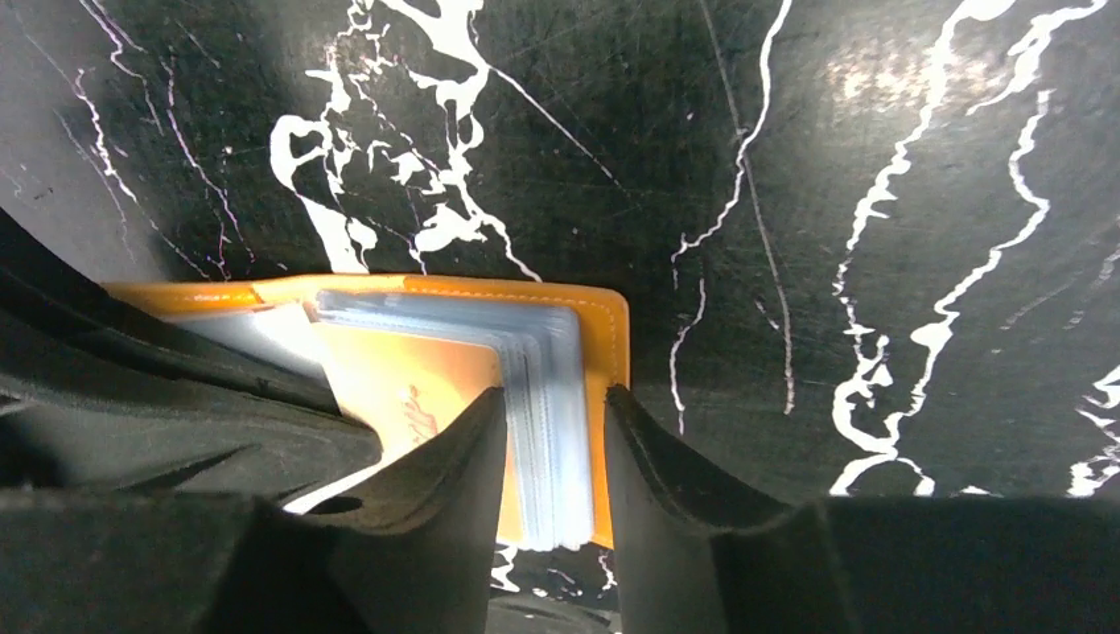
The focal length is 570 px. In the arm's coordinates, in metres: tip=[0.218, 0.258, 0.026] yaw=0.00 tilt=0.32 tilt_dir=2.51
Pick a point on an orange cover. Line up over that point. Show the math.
Orange cover: pixel (600, 309)
Spot straight below the gripper: (553, 396)
Gap right in the picture: about 0.009 m
Gap up in the picture: about 0.024 m
Picture right, in the arm's axes = (cos(yaw), sin(yaw)) = (cos(0.00), sin(0.00)) = (1.000, 0.000)
Picture up, in the arm's axes = (-sin(yaw), cos(yaw)) = (0.000, 1.000)
Move = gap right * picture right + gap up * picture up = 0.009 * (1.000, 0.000) + 0.024 * (0.000, 1.000) = (0.009, 0.024) m
New position = tip + move = (0.218, 0.258) + (0.009, 0.024) = (0.227, 0.282) m
Distance to move = sqrt(0.009^2 + 0.024^2) = 0.026 m
Lined up already (within 0.02 m)? 0.026 >= 0.02, so no
